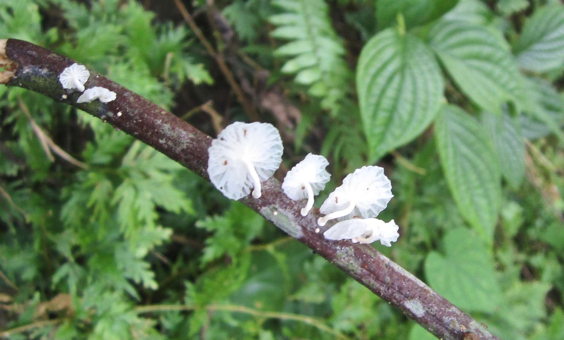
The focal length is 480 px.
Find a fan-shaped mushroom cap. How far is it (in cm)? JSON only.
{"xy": [244, 158], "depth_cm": 10.8}
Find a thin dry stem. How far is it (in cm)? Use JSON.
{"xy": [49, 141], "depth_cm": 19.6}
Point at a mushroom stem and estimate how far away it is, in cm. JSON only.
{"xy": [254, 180], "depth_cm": 11.0}
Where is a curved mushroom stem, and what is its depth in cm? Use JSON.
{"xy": [336, 214], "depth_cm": 11.2}
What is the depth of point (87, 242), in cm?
19.8
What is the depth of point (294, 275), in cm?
25.4
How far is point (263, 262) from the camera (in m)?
0.25
